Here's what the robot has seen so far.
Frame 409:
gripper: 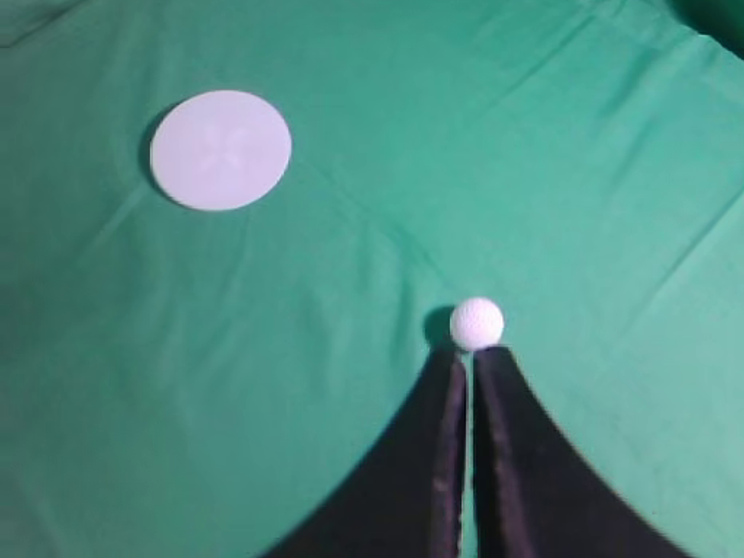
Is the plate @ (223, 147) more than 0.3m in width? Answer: no
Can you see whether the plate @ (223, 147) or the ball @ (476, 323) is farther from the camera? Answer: plate
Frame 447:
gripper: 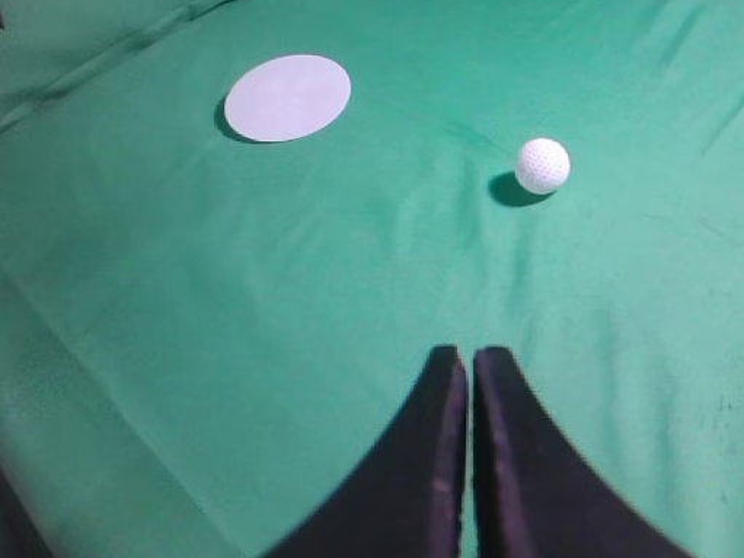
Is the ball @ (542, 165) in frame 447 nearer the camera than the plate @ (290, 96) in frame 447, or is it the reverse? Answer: ball
